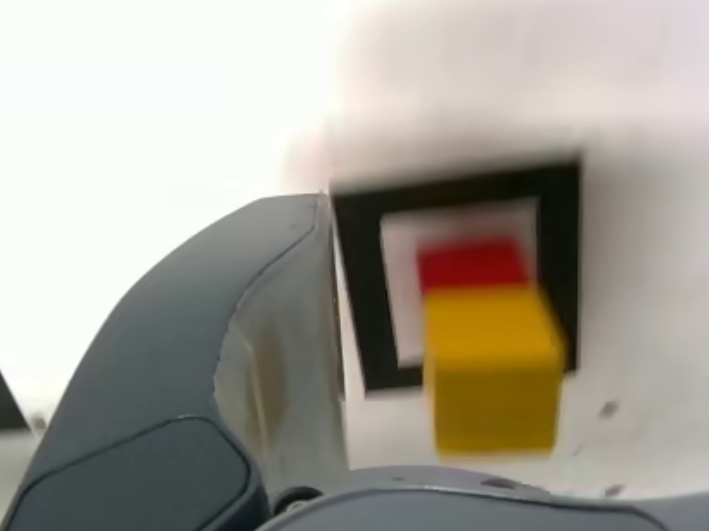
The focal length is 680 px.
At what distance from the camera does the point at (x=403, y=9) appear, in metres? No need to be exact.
0.23
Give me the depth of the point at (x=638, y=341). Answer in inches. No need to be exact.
12
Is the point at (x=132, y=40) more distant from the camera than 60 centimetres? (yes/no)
no
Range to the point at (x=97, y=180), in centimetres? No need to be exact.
26
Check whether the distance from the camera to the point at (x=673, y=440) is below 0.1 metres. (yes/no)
no
